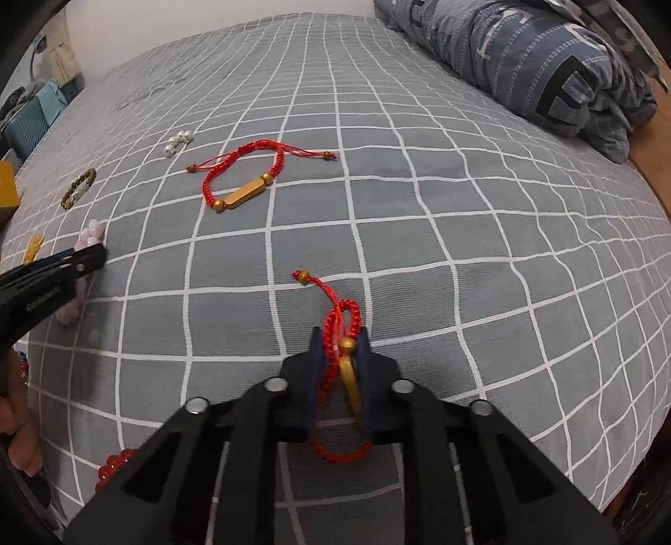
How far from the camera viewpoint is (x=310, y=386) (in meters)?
0.08

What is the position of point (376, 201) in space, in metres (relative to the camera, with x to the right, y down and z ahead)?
(0.021, -0.046, 0.158)

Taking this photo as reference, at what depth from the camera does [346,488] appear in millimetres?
80

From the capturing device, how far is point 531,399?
0.315ft

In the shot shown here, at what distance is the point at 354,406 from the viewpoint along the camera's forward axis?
9.7cm

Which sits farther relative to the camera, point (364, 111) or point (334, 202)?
point (364, 111)

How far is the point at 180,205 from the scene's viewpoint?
15.2cm

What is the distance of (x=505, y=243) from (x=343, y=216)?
4.20 inches

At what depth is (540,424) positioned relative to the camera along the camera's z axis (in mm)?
87

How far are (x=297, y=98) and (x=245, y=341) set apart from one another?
0.896 ft

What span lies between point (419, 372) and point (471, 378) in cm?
2.8

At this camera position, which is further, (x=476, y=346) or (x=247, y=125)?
(x=247, y=125)

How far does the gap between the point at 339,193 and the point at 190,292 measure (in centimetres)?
10.7

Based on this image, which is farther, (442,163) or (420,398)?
(442,163)

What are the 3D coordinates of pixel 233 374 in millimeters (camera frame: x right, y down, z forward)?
(-50, 46, 104)

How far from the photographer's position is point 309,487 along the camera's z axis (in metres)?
0.08

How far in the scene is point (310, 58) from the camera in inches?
15.57
